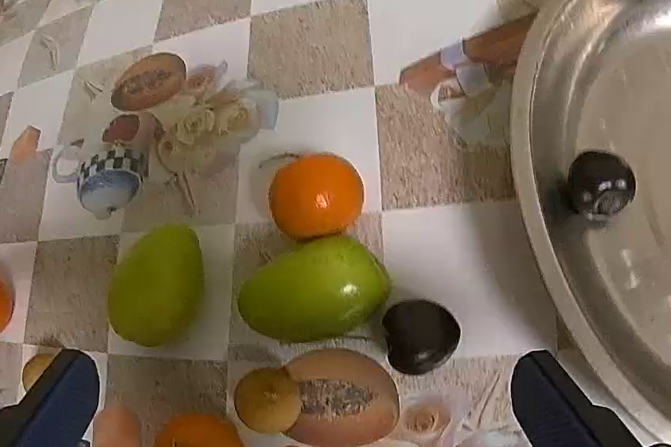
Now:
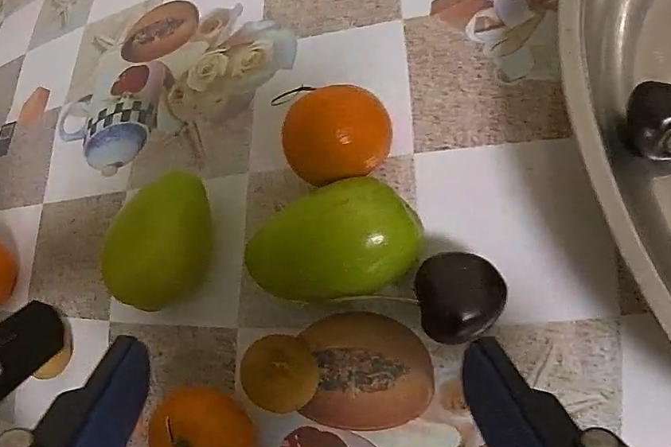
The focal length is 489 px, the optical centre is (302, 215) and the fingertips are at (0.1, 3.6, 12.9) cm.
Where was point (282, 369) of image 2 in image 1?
[271, 397]
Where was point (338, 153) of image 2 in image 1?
[318, 215]
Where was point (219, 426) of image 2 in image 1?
out of view
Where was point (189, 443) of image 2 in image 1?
out of view
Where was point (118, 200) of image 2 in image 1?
[112, 243]
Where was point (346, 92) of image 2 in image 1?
[325, 160]
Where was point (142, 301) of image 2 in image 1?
[142, 337]
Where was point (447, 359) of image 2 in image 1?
[410, 387]
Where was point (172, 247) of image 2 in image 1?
[170, 291]
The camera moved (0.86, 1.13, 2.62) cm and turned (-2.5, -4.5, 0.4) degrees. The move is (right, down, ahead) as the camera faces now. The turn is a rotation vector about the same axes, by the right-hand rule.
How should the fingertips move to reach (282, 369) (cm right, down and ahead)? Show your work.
Same point in image 1: (271, 397)
Lens distortion: small
Corrected for the turn = (271, 397) rotated by (2.5, 4.5, -0.4) degrees = (311, 373)
Disparity in x = 311 − 282 = 29 px
Pixels from centre = 311 − 302 = 9 px
Depth = (focal length × move right − pixels from centre × move ahead) / disparity = (489 × 0.86 − 9 × 2.62) / 29 = (420.54 − 23.58) / 29 = 396.96 / 29 = 13.7 cm
Right of the camera ≈ -0.6 cm
Down from the camera ≈ 4.5 cm
From the fingertips = (right, down, depth) − fingertips = (-0.6, 4.5, 13.7) − (0.1, 3.6, 12.9) = (-0.7, 0.9, 0.8) cm
Is that point where the fingertips would close? maybe
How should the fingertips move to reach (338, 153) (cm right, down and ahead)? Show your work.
Same point in image 1: (318, 215)
Lens distortion: small
Corrected for the turn = (318, 215) rotated by (2.5, 4.5, -0.4) degrees = (357, 193)
Disparity in y = 193 − 153 = 40 px
Pixels from centre = 193 − 215 = -22 px
Depth = (focal length × move down − pixels from centre × move ahead) / disparity = (489 × 1.13 − (-22) × 2.62) / 40 = (552.57 − (-57.64)) / 40 = 610.21 / 40 = 15.3 cm
Right of the camera = (x − centre x) × depth / focal length = (338 − 302) × 15.3 / 489 = 1.1 cm
Down from the camera = (y − centre y) × depth / focal length = (153 − 215) × 15.3 / 489 = -1.9 cm
From the fingertips = (right, down, depth) − fingertips = (1.1, -1.9, 15.3) − (0.1, 3.6, 12.9) = (1.0, -5.5, 2.4) cm
Is that point where the fingertips would close? no
